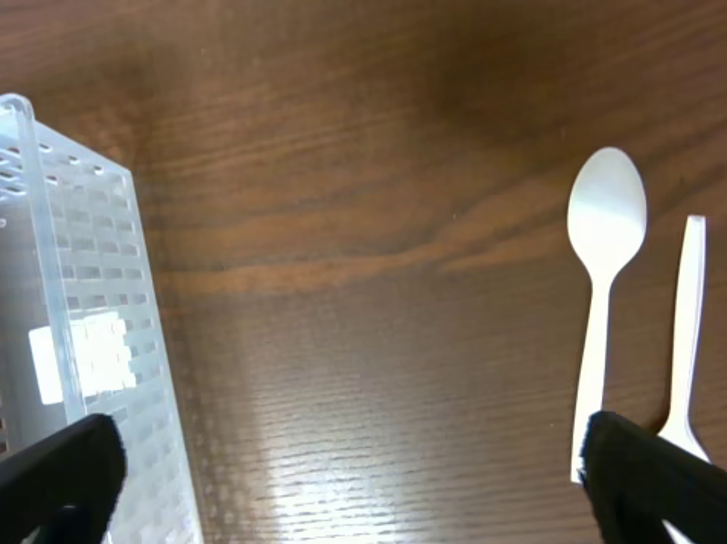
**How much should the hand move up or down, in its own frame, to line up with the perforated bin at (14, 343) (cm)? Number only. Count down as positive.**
9.0

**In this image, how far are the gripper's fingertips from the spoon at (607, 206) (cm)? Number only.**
21.2

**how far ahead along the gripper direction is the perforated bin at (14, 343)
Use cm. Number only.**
17.7

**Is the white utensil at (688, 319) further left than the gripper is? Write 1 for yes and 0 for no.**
0

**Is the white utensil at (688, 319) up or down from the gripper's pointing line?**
down

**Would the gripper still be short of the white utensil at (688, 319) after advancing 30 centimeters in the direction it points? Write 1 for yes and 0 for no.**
0

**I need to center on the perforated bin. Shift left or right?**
left

